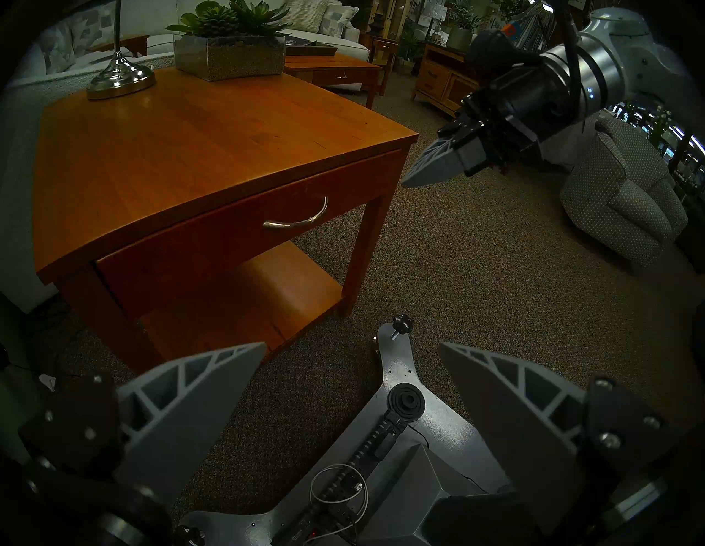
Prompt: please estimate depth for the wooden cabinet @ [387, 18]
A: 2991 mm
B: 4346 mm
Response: A

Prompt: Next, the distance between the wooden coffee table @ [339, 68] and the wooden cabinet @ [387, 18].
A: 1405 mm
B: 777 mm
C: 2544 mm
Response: C

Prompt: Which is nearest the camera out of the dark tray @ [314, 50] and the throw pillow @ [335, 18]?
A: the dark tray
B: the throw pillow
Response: A

